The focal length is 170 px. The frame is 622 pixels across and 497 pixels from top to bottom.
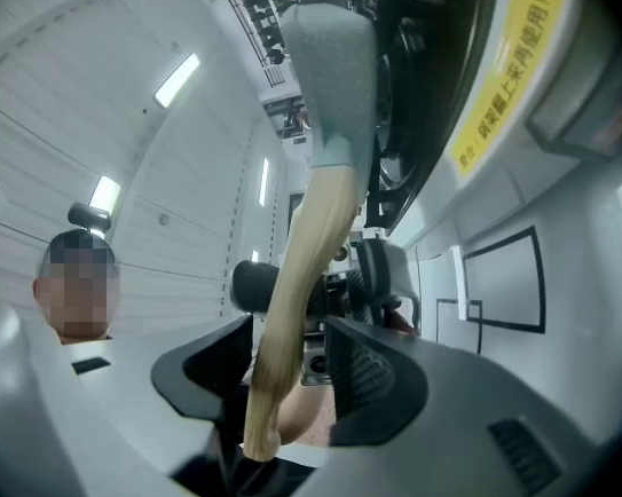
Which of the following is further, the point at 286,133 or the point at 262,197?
the point at 286,133

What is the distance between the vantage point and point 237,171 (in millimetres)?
3068

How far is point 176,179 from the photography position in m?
1.748

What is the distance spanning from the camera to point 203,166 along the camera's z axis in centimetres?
217.9

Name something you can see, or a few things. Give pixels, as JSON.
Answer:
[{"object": "yellow label", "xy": [508, 81]}]

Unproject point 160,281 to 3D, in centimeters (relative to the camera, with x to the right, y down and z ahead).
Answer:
(-172.2, 42.1, 158.9)

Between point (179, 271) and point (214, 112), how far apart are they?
2.741 meters

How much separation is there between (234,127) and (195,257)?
2693 mm

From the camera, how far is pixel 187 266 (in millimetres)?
1992

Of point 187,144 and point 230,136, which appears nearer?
point 187,144

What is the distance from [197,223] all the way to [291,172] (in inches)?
132.90

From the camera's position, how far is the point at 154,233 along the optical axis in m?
1.498

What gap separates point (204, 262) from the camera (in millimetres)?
2308

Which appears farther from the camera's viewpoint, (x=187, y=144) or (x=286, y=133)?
(x=286, y=133)

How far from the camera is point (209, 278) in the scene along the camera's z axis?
2.391m

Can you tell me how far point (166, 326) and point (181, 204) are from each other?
1.580 meters

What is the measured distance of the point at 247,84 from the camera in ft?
10.059

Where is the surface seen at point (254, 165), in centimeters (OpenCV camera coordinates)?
(-124.6, -187.4, 351.4)
